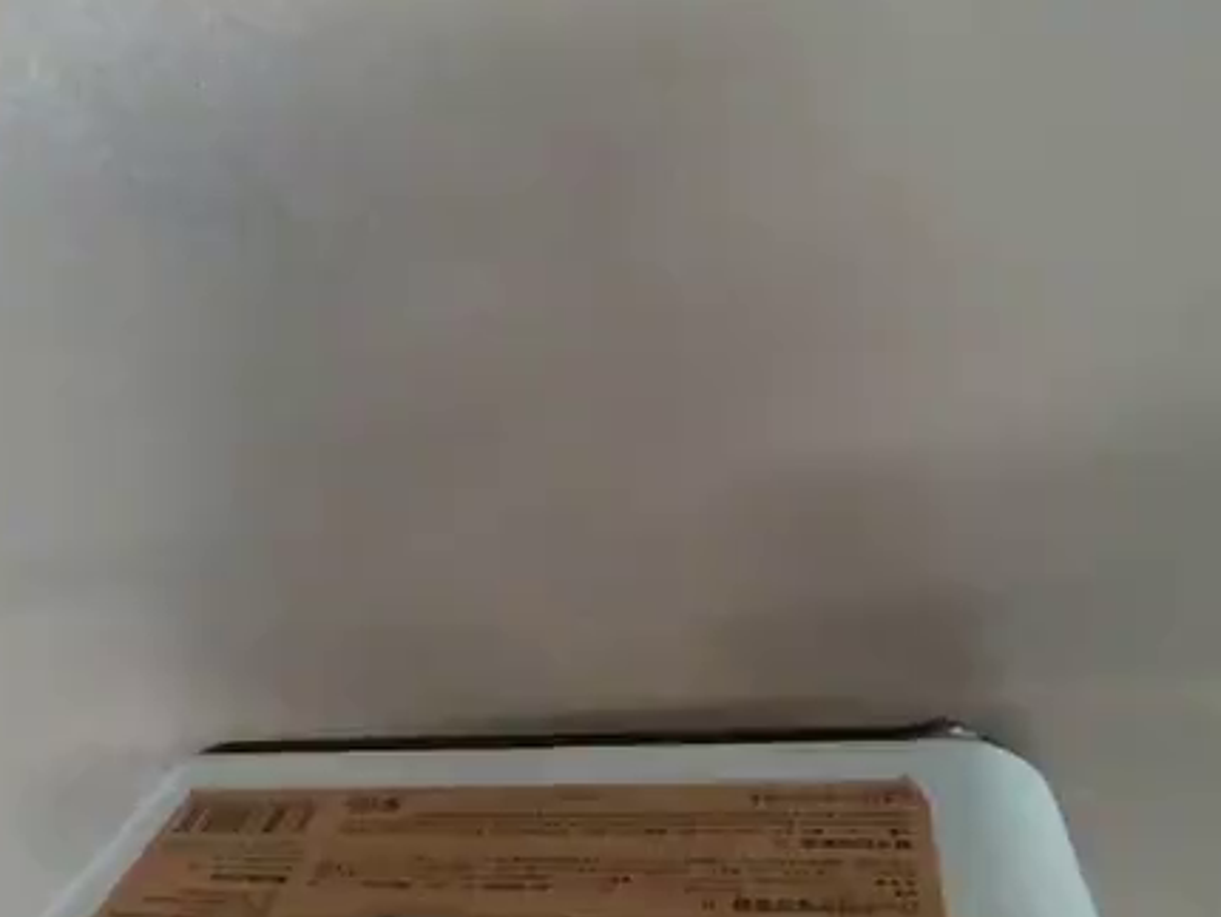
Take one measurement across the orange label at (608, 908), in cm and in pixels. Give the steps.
True span ≈ 15.2 cm
Edge pixels: (97, 908), (941, 908)
Span in pixels = 941 - 97 = 844 px
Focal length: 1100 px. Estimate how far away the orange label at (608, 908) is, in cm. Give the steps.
Distance from the camera = focal length * true span / span in pixels = 1100 * 15.2 / 844 = 19.8 cm
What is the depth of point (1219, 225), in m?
0.165
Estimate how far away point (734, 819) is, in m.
0.207
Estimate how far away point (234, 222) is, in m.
0.206
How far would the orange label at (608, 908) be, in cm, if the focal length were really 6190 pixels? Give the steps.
Distance from the camera = focal length * true span / span in pixels = 6190 * 15.2 / 844 = 111.5 cm
